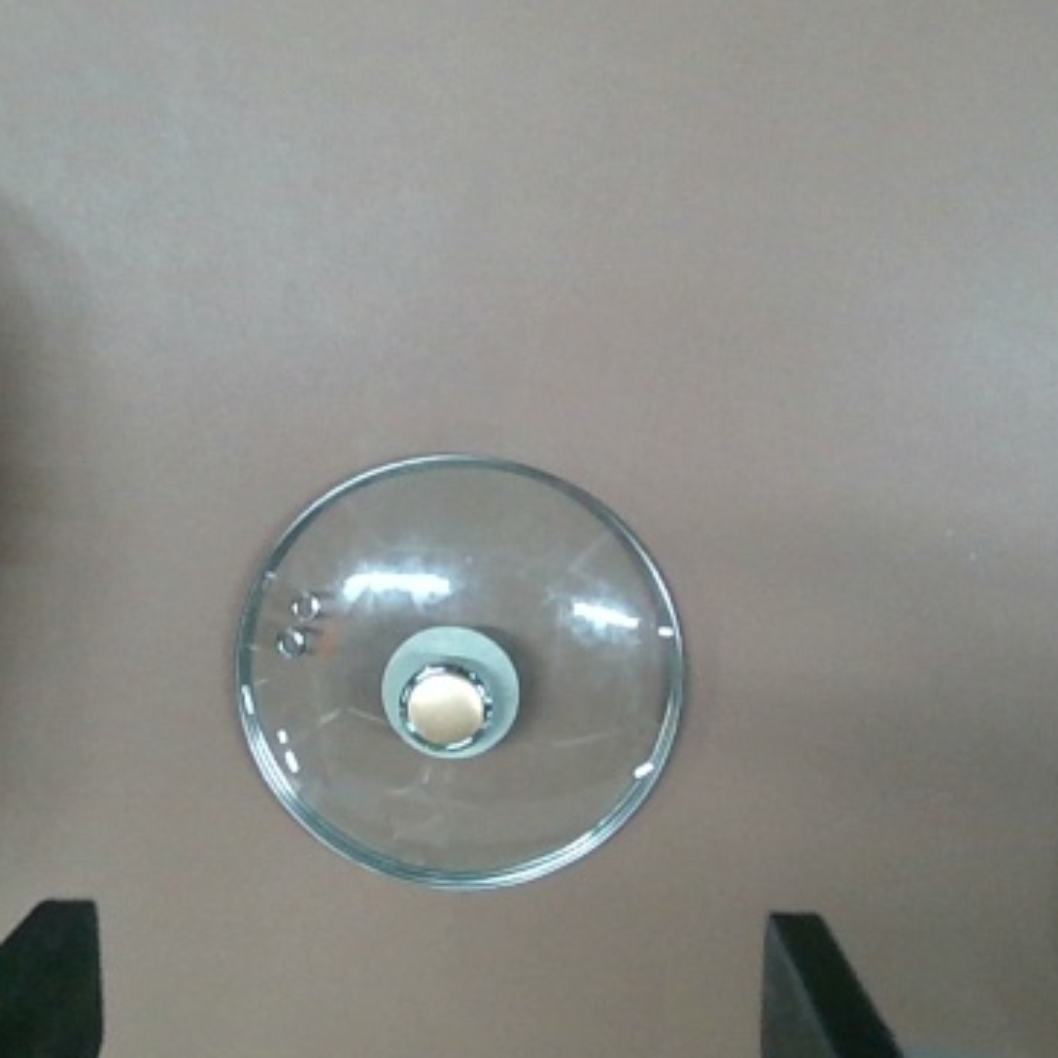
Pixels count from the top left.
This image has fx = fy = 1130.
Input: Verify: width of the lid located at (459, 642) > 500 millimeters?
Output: no
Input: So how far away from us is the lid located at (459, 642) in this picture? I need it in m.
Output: 0.581 meters
